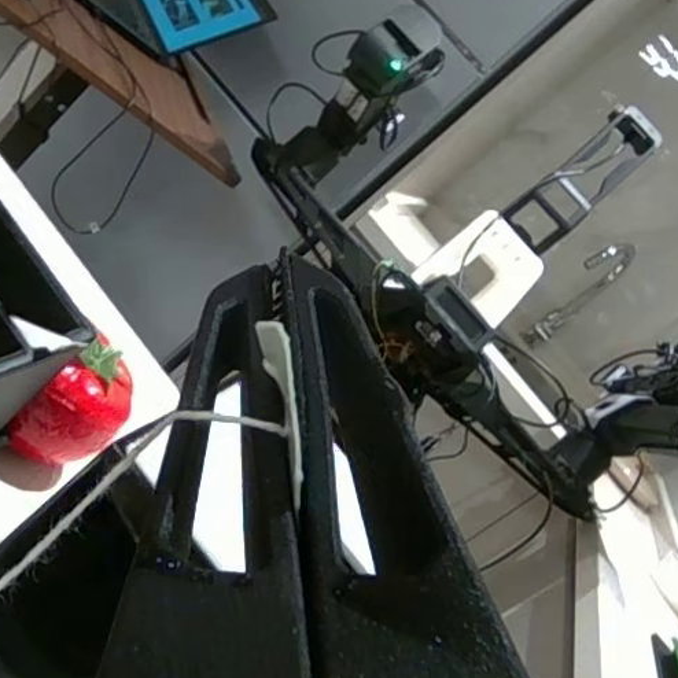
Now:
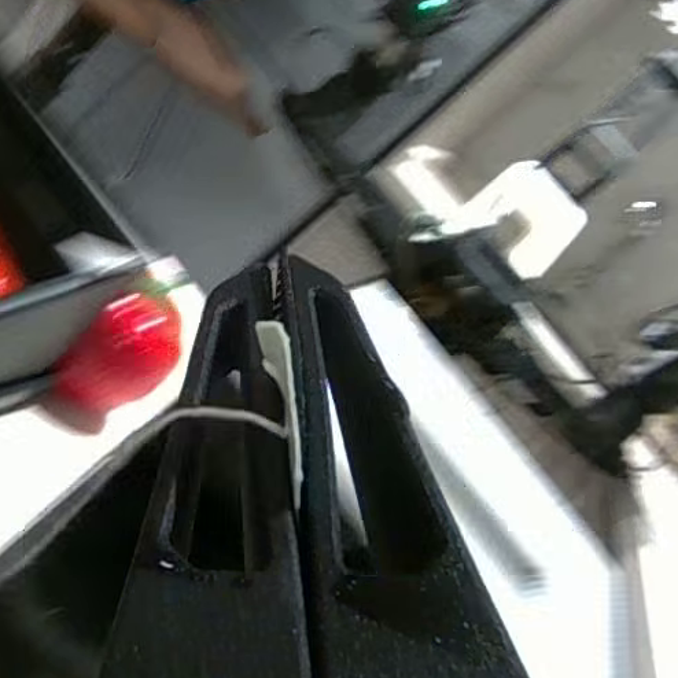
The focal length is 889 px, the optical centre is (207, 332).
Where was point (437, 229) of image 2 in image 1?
[407, 276]
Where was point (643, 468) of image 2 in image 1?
[606, 509]
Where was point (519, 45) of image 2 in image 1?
[487, 99]
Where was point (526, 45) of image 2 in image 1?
[494, 99]
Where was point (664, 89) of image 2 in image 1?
[623, 144]
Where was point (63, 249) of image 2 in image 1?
[17, 325]
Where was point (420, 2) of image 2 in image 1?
[389, 61]
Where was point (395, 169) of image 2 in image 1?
[371, 214]
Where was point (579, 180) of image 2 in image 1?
[546, 229]
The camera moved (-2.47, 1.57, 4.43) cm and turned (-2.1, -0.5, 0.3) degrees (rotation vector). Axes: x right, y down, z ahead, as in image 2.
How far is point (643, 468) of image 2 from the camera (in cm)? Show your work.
In image 1: (606, 509)
Lens distortion: small
With the camera's turn undone = (606, 509) rotated by (2.1, 0.5, -0.3) degrees = (614, 474)
Disparity in x = 614 - 643 = -29 px
Pixels from centre = 614 - 207 = 407 px
Depth = (focal length × move right - pixels from centre × move ahead) / disparity = (889 × (-2.47) - 407 × 4.43) / (-29) = (-2195.83 - 1803.01) / (-29) = -3998.84 / (-29) = 137.9 cm
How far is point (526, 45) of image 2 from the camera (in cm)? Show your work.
In image 1: (494, 99)
Lens distortion: small
With the camera's turn undone = (494, 99) rotated by (2.1, 0.5, -0.3) degrees = (504, 62)
Disparity in x = 504 - 526 = -22 px
Pixels from centre = 504 - 207 = 297 px
Depth = (focal length × move right - pixels from centre × move ahead) / disparity = (889 × (-2.47) - 297 × 4.43) / (-22) = (-2195.83 - 1315.71) / (-22) = -3511.54 / (-22) = 159.6 cm
